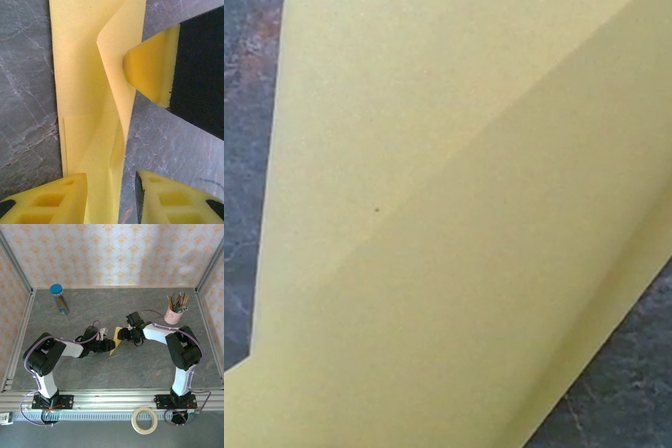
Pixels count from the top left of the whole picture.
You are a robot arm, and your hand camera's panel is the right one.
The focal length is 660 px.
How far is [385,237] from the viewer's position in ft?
0.346

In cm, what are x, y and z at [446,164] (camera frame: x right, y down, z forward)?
(0.0, -0.9, 9.8)

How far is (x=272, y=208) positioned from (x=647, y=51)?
0.235ft

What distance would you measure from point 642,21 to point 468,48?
2.6 centimetres

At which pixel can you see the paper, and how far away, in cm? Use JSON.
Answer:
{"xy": [510, 228], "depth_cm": 9.3}

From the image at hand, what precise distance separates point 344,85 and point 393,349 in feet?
0.139

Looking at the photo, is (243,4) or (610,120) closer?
(610,120)

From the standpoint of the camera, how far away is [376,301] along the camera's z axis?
0.352 ft

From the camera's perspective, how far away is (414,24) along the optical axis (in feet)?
0.332

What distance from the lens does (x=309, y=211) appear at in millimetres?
116

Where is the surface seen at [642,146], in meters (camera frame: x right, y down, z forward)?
(0.025, -0.010, 0.083)

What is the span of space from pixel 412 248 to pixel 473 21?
0.035 meters

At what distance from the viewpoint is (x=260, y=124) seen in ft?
0.402

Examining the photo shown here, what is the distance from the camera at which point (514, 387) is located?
9.8 cm

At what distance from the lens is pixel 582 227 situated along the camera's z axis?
88mm

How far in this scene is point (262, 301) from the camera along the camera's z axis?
0.126 m

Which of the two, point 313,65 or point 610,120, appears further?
point 313,65
